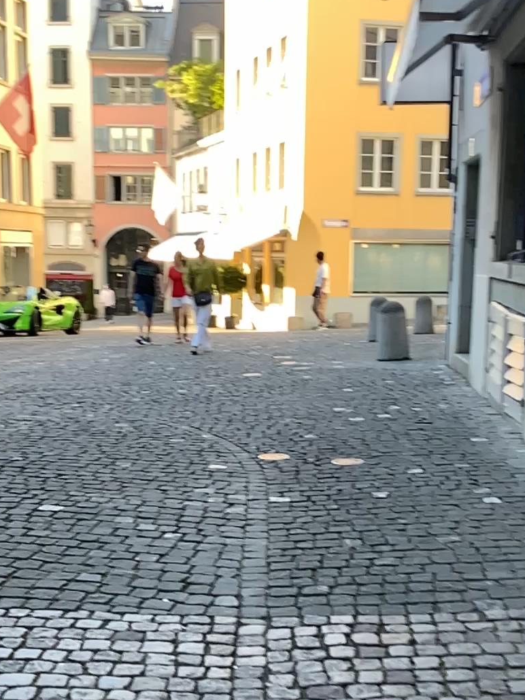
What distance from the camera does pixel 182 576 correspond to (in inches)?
163

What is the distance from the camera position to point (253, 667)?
3244mm

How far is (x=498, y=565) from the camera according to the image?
4.18 metres

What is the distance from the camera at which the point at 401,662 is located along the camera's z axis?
3.25 meters

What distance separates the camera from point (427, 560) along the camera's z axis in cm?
428

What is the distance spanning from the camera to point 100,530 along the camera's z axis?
471 centimetres
